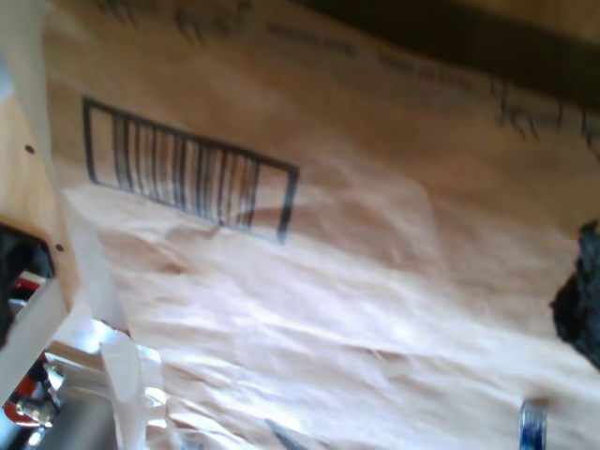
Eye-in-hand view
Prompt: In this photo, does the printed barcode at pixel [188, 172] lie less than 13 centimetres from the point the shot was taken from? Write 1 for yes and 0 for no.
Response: 0

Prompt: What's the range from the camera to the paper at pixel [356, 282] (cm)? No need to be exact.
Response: 21

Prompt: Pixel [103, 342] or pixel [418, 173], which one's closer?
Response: pixel [418, 173]

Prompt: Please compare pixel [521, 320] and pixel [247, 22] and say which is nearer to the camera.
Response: pixel [247, 22]

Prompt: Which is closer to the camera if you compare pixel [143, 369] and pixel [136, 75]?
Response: pixel [136, 75]

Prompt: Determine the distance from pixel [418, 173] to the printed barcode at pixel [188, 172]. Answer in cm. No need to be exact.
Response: 8

